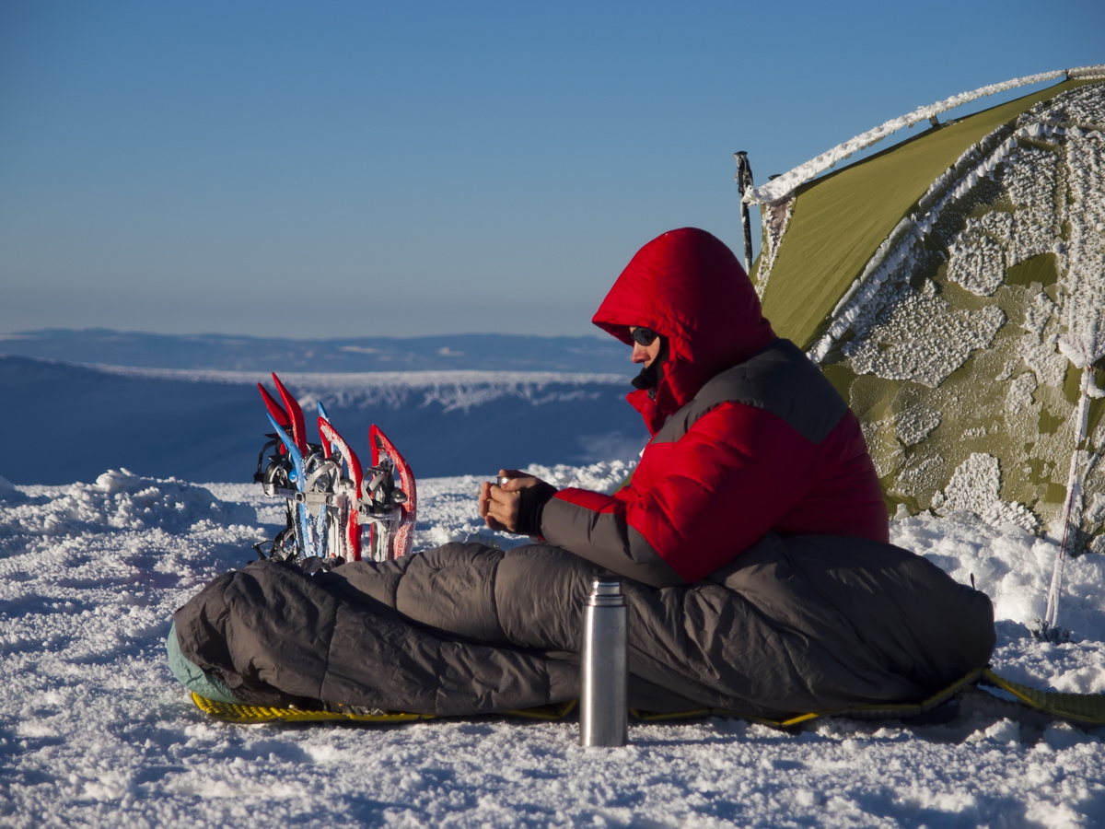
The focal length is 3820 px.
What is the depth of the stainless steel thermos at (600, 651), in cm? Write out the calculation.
Opposite edges: (603, 575), (602, 746)
Real span across the line of sight ≈ 31.3 cm
Span in the image = √((603 - 602)² + (746 - 575)²) = 171 px
Depth = focal length × real span / span in the image = 3820 × 31.3 / 171 = 699.2 cm
